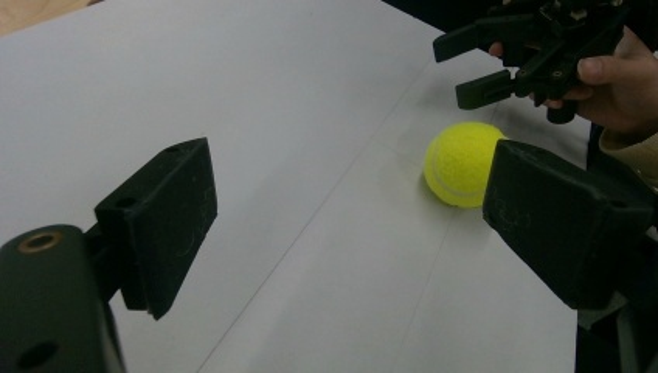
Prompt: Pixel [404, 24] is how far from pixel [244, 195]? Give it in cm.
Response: ~34.3 centimeters

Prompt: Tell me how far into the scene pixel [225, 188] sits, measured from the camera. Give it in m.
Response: ~0.241 meters

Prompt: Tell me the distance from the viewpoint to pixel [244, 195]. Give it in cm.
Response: ~24.1 centimeters

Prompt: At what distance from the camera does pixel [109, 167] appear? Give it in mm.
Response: ~230 millimeters

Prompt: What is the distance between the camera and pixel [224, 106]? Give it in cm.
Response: ~28.6 centimeters

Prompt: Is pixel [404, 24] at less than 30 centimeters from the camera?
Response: No

